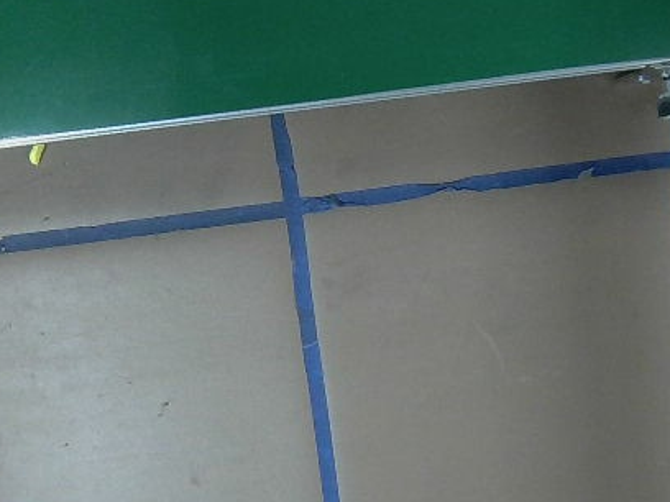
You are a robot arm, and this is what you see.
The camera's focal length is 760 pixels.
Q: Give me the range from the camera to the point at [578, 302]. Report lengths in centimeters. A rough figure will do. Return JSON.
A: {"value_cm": 46}
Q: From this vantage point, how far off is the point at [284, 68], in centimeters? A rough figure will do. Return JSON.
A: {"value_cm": 38}
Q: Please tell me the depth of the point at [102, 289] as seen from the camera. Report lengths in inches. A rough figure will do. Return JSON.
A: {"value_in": 18}
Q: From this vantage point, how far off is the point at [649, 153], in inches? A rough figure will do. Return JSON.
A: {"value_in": 18}
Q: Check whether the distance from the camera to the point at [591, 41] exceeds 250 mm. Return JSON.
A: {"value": true}
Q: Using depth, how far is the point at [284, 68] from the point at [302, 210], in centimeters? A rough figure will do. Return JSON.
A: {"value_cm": 10}
